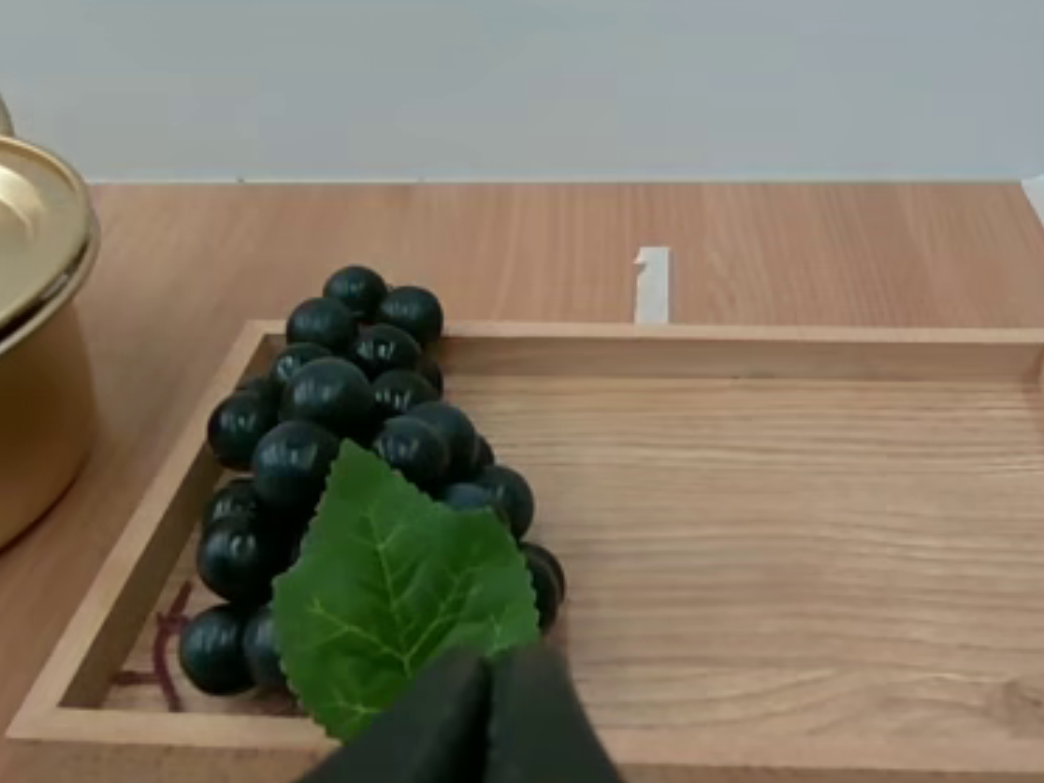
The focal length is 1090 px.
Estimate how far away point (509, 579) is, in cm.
22.8
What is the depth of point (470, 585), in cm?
22.5
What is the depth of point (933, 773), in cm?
21.6
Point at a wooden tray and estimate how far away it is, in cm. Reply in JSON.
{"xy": [882, 599], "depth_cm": 27.2}
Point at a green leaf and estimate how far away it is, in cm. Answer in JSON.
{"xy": [397, 582], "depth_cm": 22.1}
